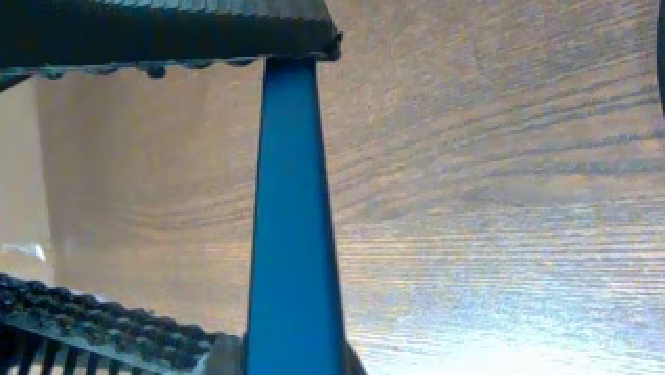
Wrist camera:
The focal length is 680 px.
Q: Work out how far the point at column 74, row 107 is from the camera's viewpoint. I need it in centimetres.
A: 72.7
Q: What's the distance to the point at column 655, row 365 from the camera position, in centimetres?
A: 23.0
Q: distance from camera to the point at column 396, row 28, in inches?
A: 12.1
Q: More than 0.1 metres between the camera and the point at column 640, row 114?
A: yes
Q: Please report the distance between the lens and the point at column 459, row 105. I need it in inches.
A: 11.2
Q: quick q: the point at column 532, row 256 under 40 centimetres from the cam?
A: yes
